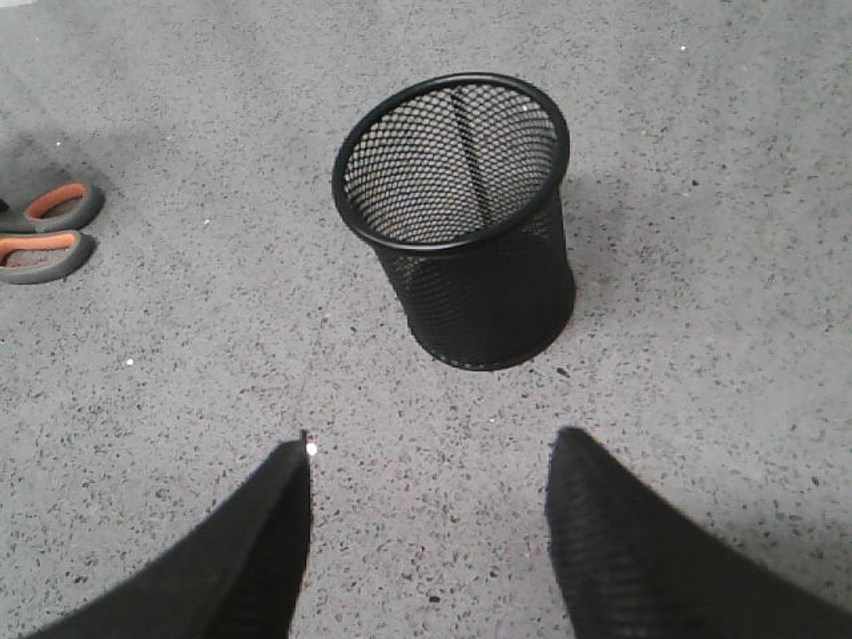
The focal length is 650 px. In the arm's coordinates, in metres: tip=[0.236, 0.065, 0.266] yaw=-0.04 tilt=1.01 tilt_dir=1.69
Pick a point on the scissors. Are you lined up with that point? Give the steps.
Scissors: pixel (24, 232)
Going straight down, the gripper lands at: (546, 630)
Offset right in the image ≈ -0.300 m
Offset up in the image ≈ 0.254 m
Image right, in the arm's axes = (cos(yaw), sin(yaw)) = (cos(-0.04), sin(-0.04)) = (0.999, -0.040)
Image up, in the arm's axes = (-sin(yaw), cos(yaw)) = (0.040, 0.999)
Move = offset right × image right + offset up × image up = -0.300 × (0.999, -0.040) + 0.254 × (0.040, 0.999) = (-0.290, 0.266) m
New position = tip + move = (0.236, 0.065) + (-0.290, 0.266) = (-0.054, 0.331) m
Distance to move = √((-0.290)² + 0.266²) = 0.394 m
Lined up (within 0.02 m)? 0.394 ≥ 0.02, so no
